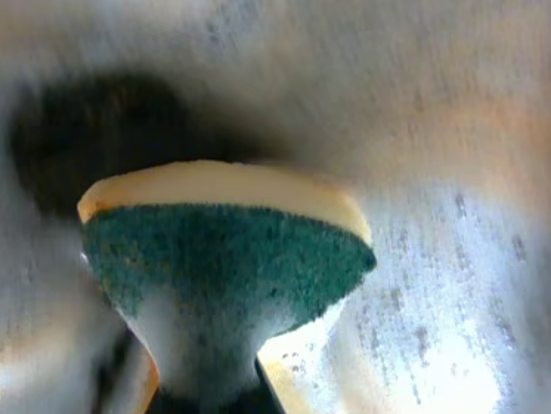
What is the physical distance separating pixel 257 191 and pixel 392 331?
0.051m

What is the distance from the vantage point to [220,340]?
0.239 ft

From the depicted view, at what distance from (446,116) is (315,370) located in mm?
60

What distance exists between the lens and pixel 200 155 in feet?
0.299

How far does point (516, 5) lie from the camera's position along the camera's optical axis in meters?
0.100

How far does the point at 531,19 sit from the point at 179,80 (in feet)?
0.232

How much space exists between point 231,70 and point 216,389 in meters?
0.057

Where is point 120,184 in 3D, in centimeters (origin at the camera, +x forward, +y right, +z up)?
(7.7, -2.6, 0.4)

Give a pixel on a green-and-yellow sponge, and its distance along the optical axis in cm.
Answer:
(219, 269), 7.1 cm

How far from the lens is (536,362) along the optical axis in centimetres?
11.0

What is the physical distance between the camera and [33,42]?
91 mm

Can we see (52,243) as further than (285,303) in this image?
Yes

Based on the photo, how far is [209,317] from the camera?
72 millimetres

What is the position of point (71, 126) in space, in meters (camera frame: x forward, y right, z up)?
(0.092, -0.041, 0.016)

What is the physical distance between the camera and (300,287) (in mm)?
77

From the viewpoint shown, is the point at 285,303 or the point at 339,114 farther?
the point at 339,114

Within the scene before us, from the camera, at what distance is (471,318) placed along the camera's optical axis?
108 millimetres
